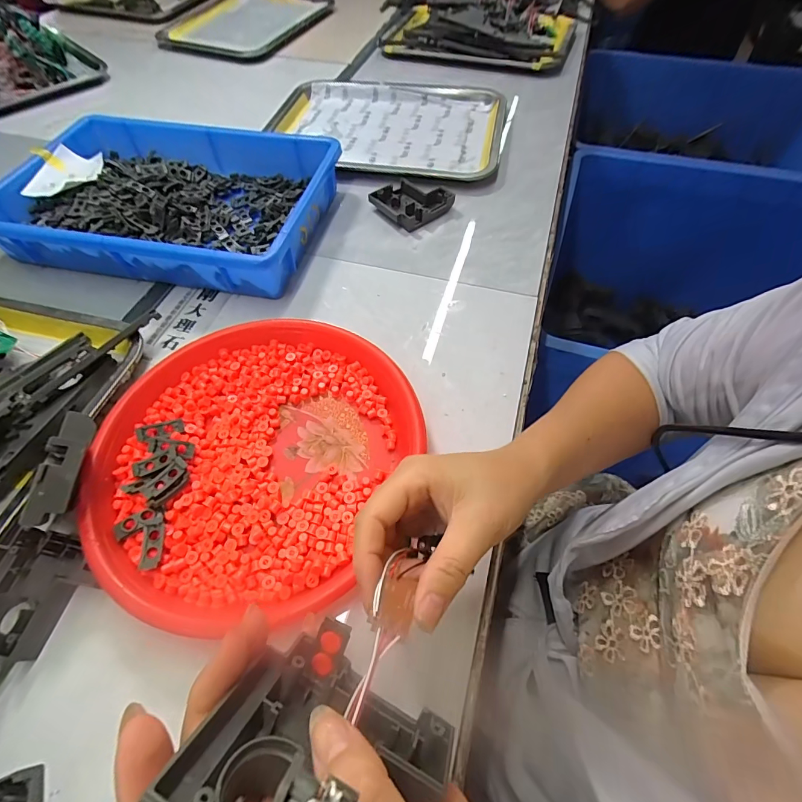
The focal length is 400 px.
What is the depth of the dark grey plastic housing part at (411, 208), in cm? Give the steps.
Edge pixels: (368, 198), (454, 198)
Physical size ≈ 11.0 cm
Apparent size = 454 - 368 = 86 px
Depth = focal length · physical size / apparent size = 400 · 11.0 / 86 = 51.2 cm
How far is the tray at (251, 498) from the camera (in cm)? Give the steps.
Edge pixels: (89, 450), (425, 450)
Physical size ≈ 27.4 cm
Apparent size = 425 - 89 = 336 px
Depth = focal length · physical size / apparent size = 400 · 27.4 / 336 = 32.6 cm
